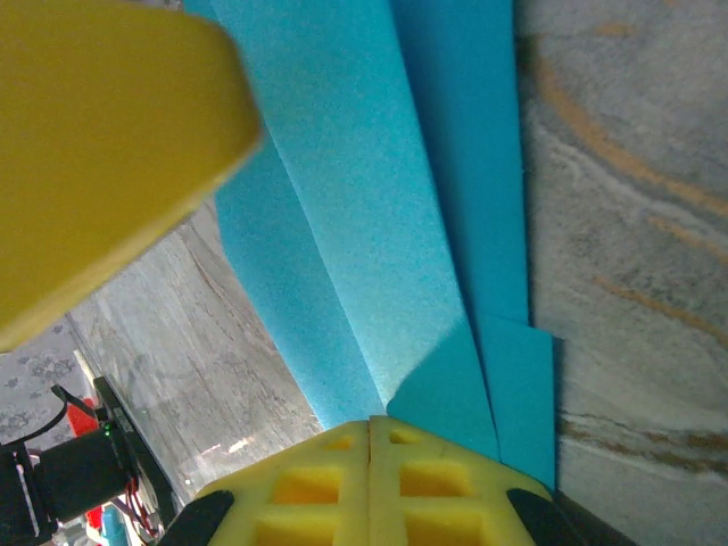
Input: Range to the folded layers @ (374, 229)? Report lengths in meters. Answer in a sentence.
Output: The camera sees the folded layers @ (374, 229) at a depth of 0.078 meters.
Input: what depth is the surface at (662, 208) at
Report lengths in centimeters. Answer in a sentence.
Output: Measured from the camera, the surface at (662, 208) is 4.6 centimeters away.
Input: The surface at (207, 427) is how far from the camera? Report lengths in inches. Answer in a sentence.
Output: The distance between the lens and the surface at (207, 427) is 7.9 inches.
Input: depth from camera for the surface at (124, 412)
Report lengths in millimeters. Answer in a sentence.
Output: From where the picture was taken, the surface at (124, 412) is about 401 millimeters away.
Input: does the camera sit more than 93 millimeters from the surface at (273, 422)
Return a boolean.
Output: true
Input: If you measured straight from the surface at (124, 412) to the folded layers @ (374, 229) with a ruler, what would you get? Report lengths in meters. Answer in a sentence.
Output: The actual distance between the surface at (124, 412) and the folded layers @ (374, 229) is close to 0.414 meters.
